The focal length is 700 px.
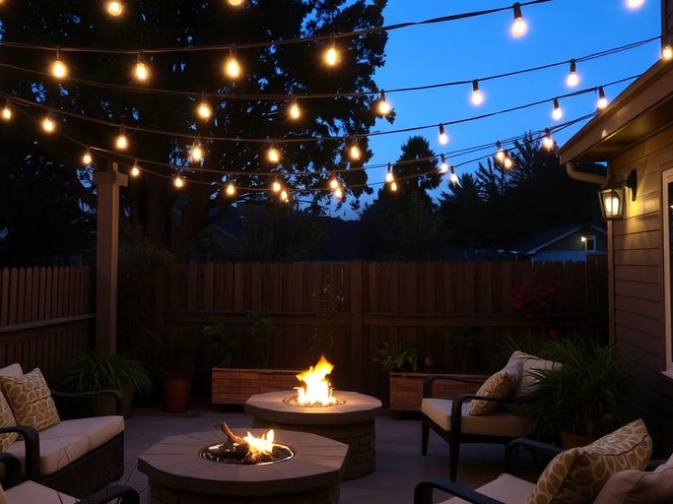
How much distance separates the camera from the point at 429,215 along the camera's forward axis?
17.6 meters

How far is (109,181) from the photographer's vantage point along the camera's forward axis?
7.26 metres

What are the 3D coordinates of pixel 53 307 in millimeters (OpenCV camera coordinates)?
(-2651, 522, 6394)

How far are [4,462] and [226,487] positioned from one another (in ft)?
3.73

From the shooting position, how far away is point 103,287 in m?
7.26

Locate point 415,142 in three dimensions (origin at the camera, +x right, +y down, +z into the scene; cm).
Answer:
(249, -351, 2274)

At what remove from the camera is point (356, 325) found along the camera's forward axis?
7.90 meters

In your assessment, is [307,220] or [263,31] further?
[307,220]

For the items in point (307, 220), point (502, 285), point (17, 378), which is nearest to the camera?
point (17, 378)

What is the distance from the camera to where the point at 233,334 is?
8022 mm

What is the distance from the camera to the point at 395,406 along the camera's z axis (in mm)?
7275

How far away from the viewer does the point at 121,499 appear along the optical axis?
2796mm

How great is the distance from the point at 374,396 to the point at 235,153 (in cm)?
750

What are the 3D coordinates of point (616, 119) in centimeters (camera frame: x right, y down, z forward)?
(185, -88, 484)

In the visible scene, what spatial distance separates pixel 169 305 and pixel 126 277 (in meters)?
0.70

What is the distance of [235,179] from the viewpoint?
14.1 metres

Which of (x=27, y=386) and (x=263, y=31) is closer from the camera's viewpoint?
(x=27, y=386)

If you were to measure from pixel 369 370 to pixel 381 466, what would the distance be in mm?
2487

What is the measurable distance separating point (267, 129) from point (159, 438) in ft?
27.8

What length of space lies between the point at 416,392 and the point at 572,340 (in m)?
1.71

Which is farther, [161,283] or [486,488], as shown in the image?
[161,283]

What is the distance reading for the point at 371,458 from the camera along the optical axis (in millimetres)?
5220

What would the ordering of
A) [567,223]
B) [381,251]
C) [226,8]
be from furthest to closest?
[567,223]
[381,251]
[226,8]
